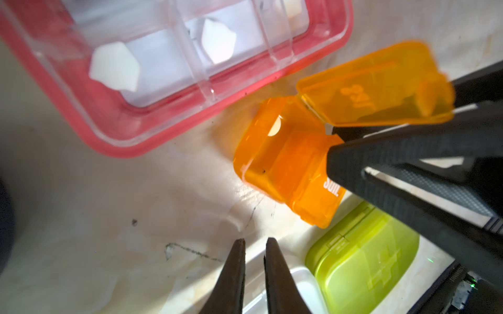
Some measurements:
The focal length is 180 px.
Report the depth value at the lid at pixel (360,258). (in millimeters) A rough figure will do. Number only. 115
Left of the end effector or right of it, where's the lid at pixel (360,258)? right
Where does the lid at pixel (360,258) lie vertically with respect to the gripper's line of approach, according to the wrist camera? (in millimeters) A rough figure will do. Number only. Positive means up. -22
